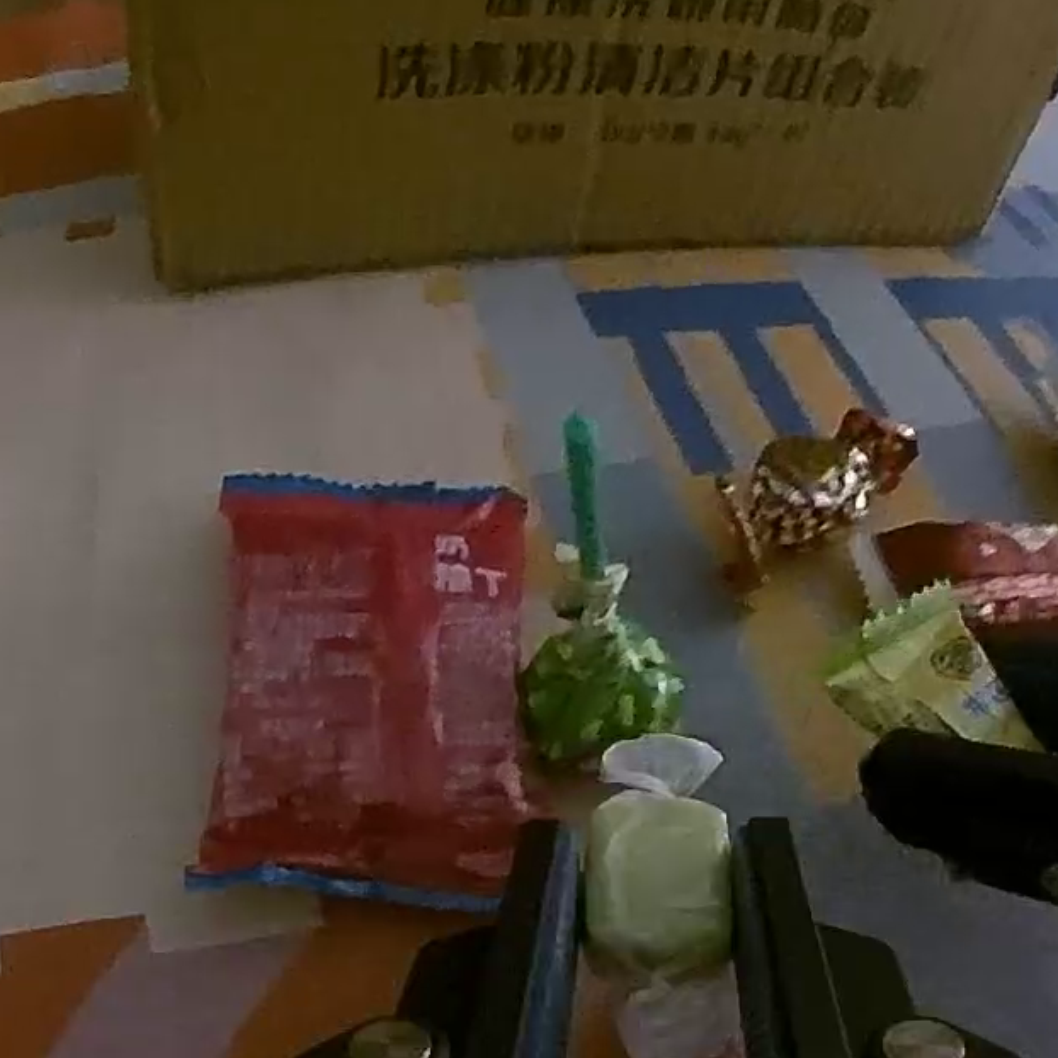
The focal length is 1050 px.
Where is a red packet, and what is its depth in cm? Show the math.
Position in the image: (369, 698)
Edges: (227, 673), (518, 693)
Apparent size = √((518 - 227)² + (693 - 673)²) = 292 px
Physical size ≈ 4.5 cm
Depth = focal length × physical size / apparent size = 1050 × 4.5 / 292 = 16.2 cm
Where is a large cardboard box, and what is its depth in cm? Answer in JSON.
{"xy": [599, 9], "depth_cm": 19.9}
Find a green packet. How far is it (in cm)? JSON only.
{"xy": [922, 655], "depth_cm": 15.9}
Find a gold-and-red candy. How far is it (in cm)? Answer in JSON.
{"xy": [812, 485], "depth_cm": 19.7}
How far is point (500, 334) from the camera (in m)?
0.233
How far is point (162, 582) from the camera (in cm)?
17.7
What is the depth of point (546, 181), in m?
0.233
